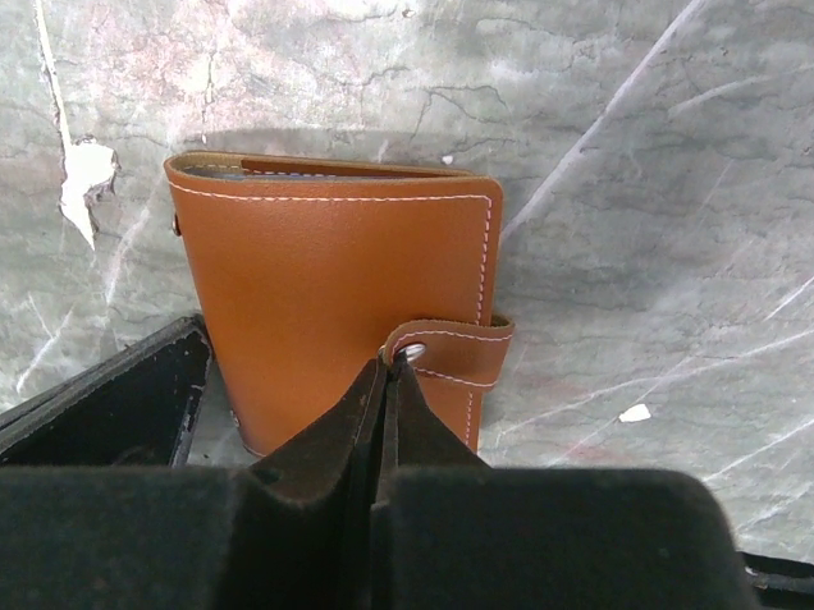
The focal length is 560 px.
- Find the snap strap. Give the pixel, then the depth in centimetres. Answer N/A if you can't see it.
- (x=458, y=348), 14.8 cm
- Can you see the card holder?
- Yes.
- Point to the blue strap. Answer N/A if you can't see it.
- N/A
